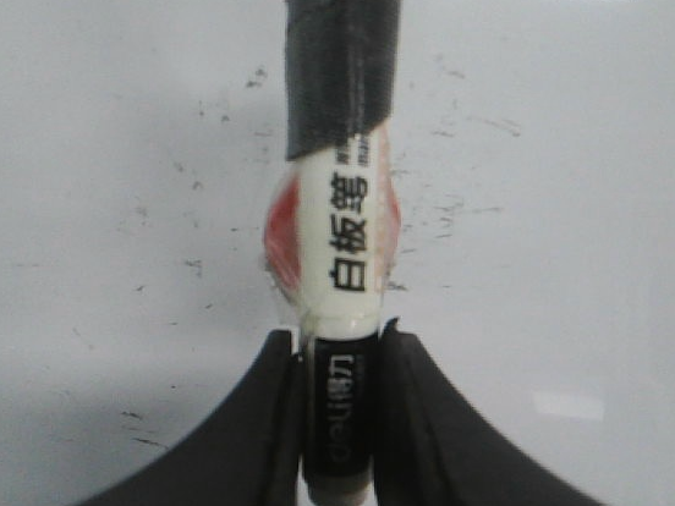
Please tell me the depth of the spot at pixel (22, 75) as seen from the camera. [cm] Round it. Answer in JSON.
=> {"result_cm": 18}
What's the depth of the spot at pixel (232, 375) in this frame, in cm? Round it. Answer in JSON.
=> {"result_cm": 22}
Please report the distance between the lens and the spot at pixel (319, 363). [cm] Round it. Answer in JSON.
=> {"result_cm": 11}
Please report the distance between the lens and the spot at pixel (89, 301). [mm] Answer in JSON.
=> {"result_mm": 210}
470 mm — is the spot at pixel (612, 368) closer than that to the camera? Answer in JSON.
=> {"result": true}
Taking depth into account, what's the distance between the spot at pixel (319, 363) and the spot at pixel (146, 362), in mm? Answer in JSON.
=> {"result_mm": 133}
